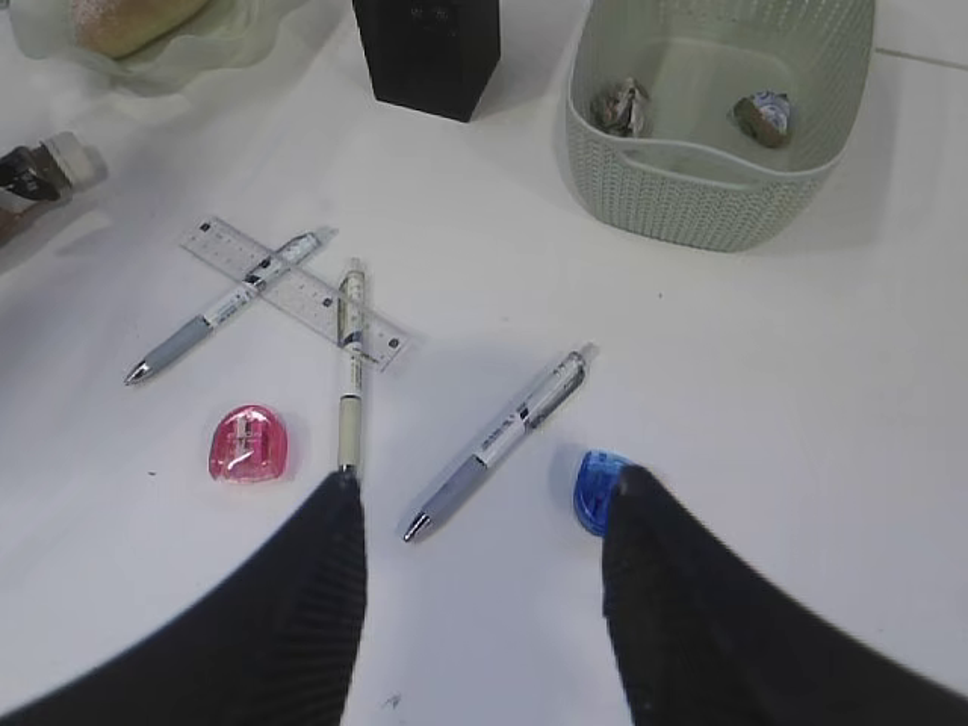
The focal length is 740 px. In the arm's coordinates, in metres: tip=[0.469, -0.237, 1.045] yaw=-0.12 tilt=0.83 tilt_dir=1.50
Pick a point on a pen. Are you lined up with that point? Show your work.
Pen: pixel (563, 381)
Spot straight below the gripper: (501, 595)
Gap right in the picture ≈ 0.037 m
Gap up in the picture ≈ 0.111 m
Picture right, in the arm's axes = (cos(yaw), sin(yaw)) = (cos(-0.12), sin(-0.12)) = (0.993, -0.120)
Picture up, in the arm's axes = (-sin(yaw), cos(yaw)) = (0.120, 0.993)
Move = gap right × picture right + gap up × picture up = 0.037 × (0.993, -0.120) + 0.111 × (0.120, 0.993) = (0.050, 0.106) m
New position = tip + move = (0.469, -0.237) + (0.050, 0.106) = (0.519, -0.131) m
Distance to move = √(0.050² + 0.106²) = 0.117 m
Lined up (within 0.02 m)? 0.117 ≥ 0.02, so no
